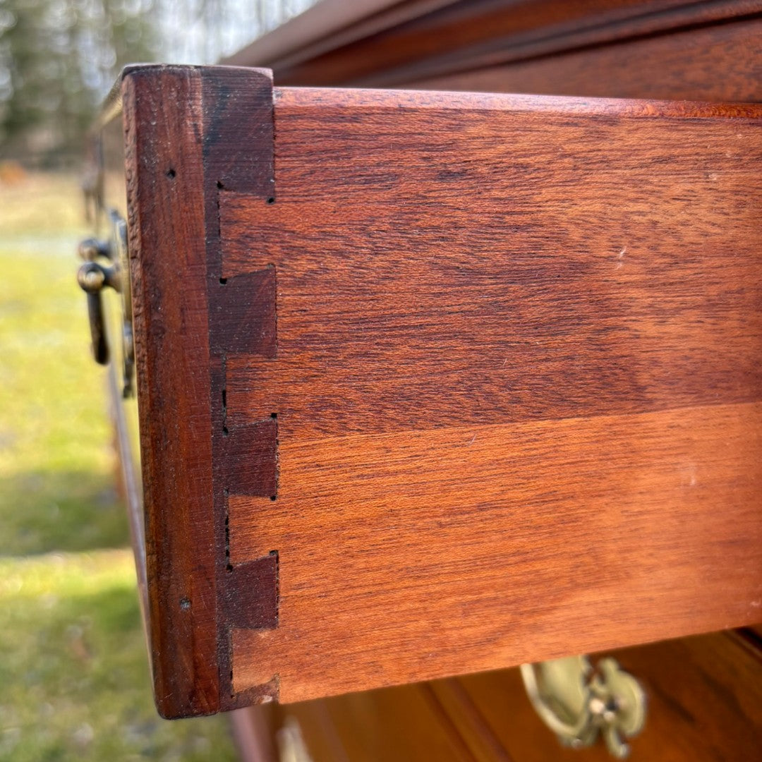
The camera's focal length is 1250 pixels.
- sensor-to-brass drawer pull seen at (587, 702) distance (metres): 0.462
- farther target (the brass hardware seen at (109, 279), the dark stained wood edge seen at (189, 367)): brass hardware
- the point at (149, 80) depth value (metres): 0.334
- the point at (708, 194) camera distance (metres): 0.375
